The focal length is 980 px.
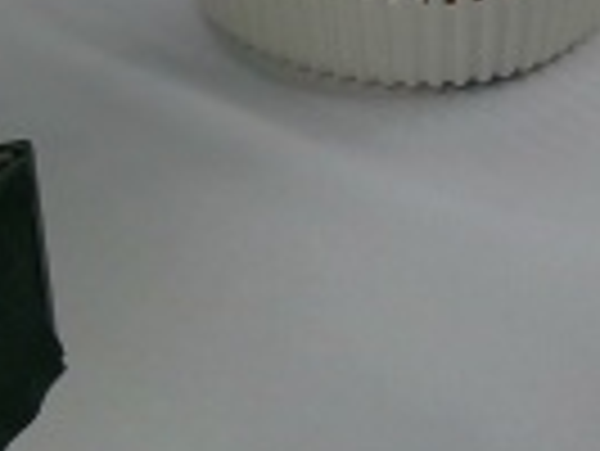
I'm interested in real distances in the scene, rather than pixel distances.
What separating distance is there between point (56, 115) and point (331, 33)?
86 millimetres

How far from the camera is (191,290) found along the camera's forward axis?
0.779 ft

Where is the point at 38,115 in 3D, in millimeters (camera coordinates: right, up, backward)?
(-77, 33, -299)

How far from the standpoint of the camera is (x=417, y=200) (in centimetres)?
25.3

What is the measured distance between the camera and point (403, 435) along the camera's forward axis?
0.200 metres

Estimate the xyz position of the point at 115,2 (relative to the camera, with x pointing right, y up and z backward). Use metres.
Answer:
(-0.065, 0.079, -0.350)

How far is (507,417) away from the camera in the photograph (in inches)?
7.89

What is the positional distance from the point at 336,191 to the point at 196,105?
60 mm

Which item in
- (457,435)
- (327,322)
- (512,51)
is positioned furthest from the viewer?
(512,51)

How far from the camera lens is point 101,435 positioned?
209 mm

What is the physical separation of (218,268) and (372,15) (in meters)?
0.083

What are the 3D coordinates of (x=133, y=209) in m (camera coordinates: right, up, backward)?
(-0.042, 0.005, -0.261)

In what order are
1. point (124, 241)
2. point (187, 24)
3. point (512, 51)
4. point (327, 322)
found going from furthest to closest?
point (187, 24)
point (512, 51)
point (124, 241)
point (327, 322)

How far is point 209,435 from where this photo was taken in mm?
205

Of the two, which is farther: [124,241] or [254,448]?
[124,241]

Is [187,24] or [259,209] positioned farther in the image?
[187,24]

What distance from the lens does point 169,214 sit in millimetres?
259

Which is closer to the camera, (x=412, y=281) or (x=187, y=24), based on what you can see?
(x=412, y=281)

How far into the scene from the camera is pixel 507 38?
0.909 ft

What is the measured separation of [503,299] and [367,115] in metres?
0.082

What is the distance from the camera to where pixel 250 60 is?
12.29 inches

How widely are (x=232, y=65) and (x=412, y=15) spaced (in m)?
0.068

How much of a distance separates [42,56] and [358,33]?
0.365ft
